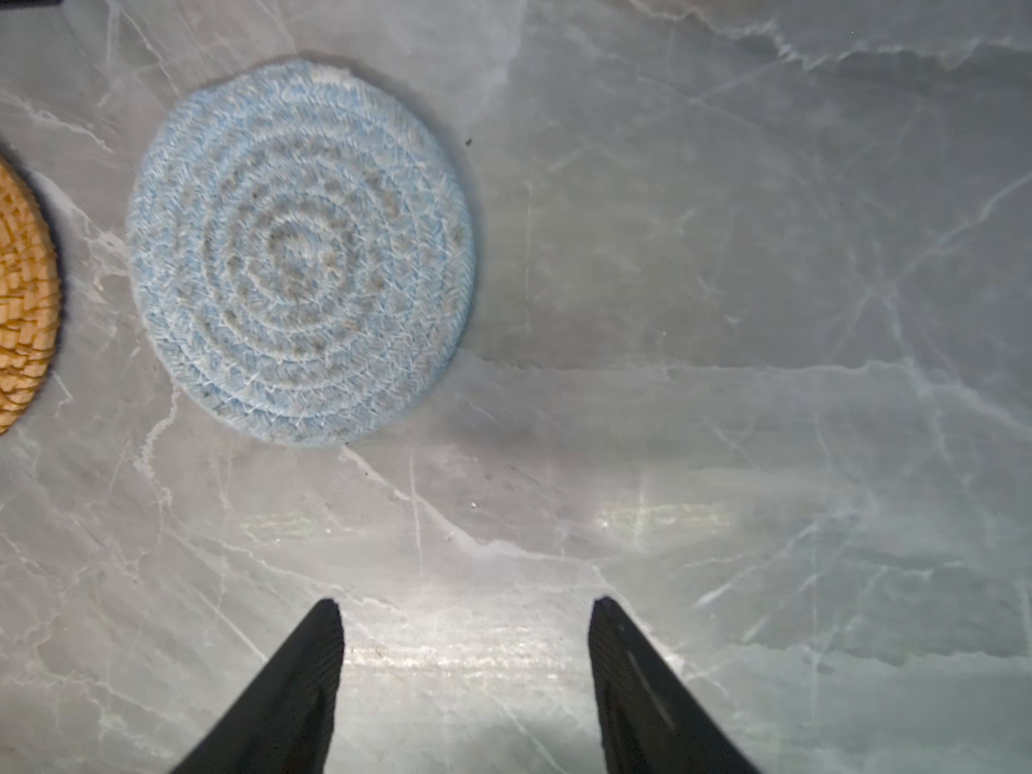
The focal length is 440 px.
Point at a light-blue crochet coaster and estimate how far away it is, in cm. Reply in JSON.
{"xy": [304, 251], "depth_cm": 13.2}
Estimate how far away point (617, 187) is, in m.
0.123
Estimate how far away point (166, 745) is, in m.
0.154
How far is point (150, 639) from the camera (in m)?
0.151
